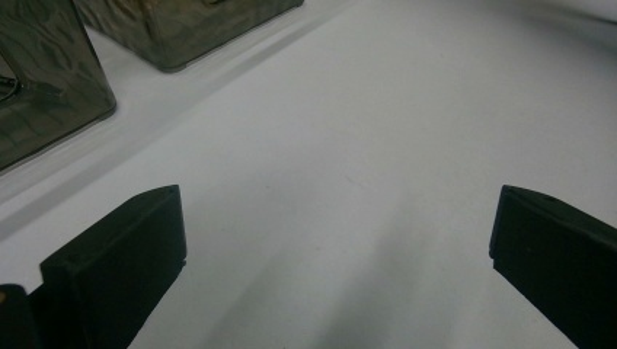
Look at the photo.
Q: What's the spatial distance between the surface at (x=291, y=183) and the surface at (x=296, y=143) in cm?
A: around 2.8 centimetres
Q: What's the camera depth reading for the surface at (x=434, y=69) in cm?
A: around 23.7 centimetres
Q: I need to know if the surface at (x=384, y=178) is closer than 13 centimetres to the camera. Reply YES or NO.
A: NO
Q: dist the surface at (x=399, y=131) to the surface at (x=21, y=249) in cm?
A: around 19.0 centimetres
